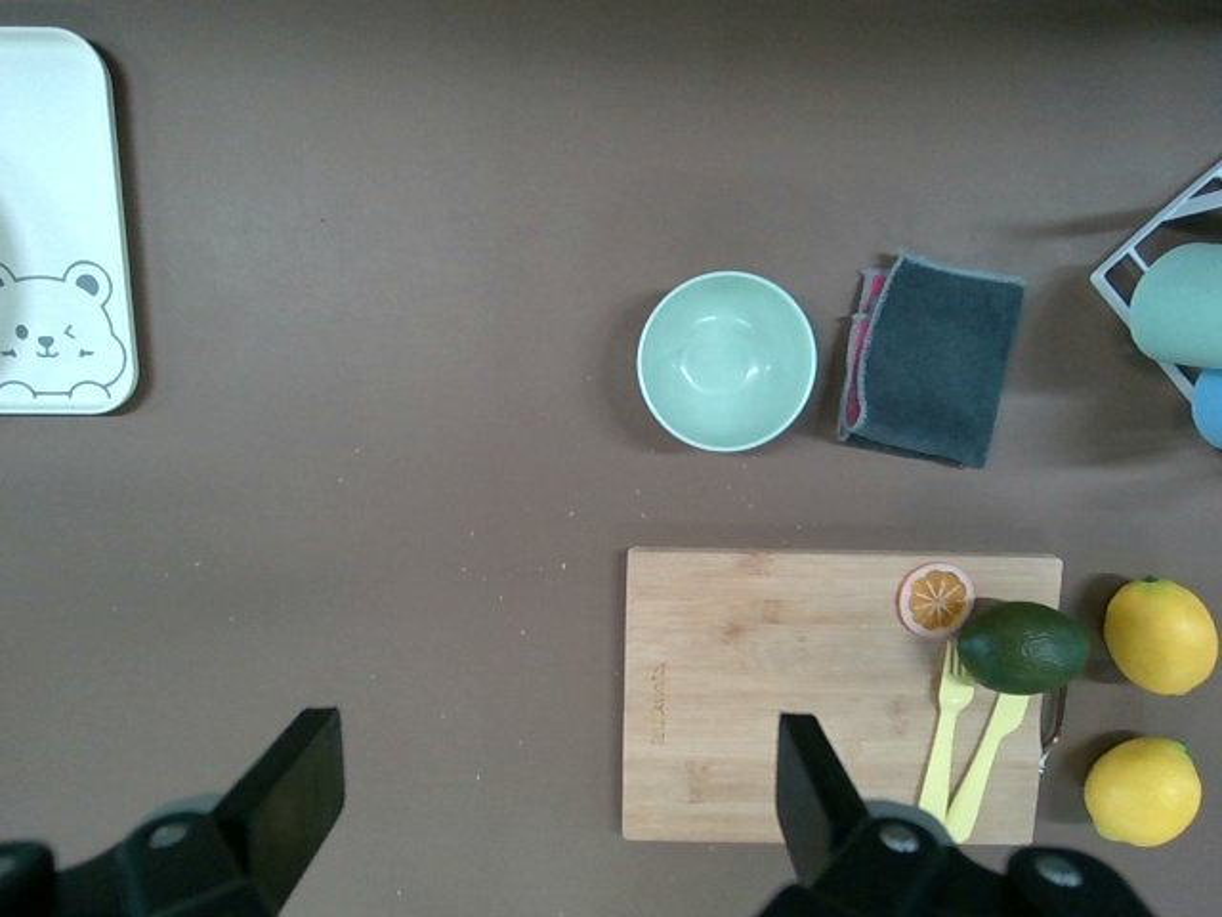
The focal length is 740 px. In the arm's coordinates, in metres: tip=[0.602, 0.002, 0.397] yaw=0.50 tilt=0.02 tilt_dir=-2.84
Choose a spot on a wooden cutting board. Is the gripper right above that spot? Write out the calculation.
Wooden cutting board: pixel (739, 639)
Where the gripper would land: (605, 481)
Offset right in the picture ~ 0.100 m
Offset up in the picture ~ -0.121 m
Picture right, in the arm's axes = (cos(yaw), sin(yaw)) = (cos(0.50), sin(0.50)) = (0.878, 0.479)
Picture up, in the arm's axes = (-sin(yaw), cos(yaw)) = (-0.479, 0.878)
Move = offset right * picture right + offset up * picture up = 0.100 * (0.878, 0.479) + (-0.121) * (-0.479, 0.878) = (0.146, -0.058) m
New position = tip + move = (0.602, 0.002) + (0.146, -0.058) = (0.748, -0.056) m
Distance to move = sqrt(0.146**2 + (-0.058)**2) = 0.157 m
Lined up (within 0.02 m)? 0.157 >= 0.02, so no
